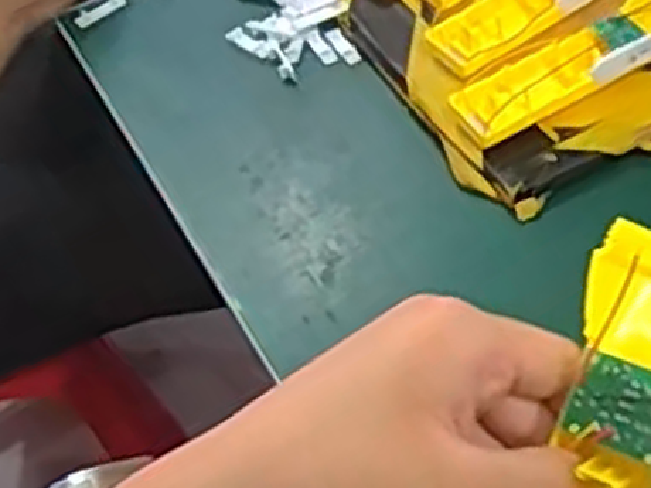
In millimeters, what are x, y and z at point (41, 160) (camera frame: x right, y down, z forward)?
(-229, -67, 962)

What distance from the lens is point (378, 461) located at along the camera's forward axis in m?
0.304

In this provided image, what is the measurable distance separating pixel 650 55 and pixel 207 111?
0.288 m

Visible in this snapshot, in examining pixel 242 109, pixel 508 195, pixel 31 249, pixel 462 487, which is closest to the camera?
pixel 462 487

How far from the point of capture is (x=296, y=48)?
759 mm

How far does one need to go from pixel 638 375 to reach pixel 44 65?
74.3 cm

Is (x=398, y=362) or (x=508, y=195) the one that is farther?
(x=508, y=195)

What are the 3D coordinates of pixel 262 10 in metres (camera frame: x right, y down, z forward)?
(-0.042, -0.163, 0.801)

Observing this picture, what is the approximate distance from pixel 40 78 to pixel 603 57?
1.640 feet

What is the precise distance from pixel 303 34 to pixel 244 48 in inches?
1.61

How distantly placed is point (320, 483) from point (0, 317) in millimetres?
697

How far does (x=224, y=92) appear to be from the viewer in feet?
2.472

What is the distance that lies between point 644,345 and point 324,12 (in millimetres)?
491

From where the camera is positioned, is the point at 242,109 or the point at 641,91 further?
the point at 242,109

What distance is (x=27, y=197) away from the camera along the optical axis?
3.056ft

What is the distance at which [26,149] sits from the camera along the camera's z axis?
38.41 inches

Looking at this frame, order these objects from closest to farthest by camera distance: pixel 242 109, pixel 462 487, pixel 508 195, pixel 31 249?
1. pixel 462 487
2. pixel 508 195
3. pixel 242 109
4. pixel 31 249

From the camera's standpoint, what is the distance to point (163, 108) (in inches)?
30.09

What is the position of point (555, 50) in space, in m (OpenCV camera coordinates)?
(0.140, -0.118, 0.668)

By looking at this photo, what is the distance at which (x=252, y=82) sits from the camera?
0.751m

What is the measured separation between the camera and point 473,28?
71.0 centimetres

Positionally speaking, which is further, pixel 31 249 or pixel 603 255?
pixel 31 249

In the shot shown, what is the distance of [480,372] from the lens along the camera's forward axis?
12.38 inches
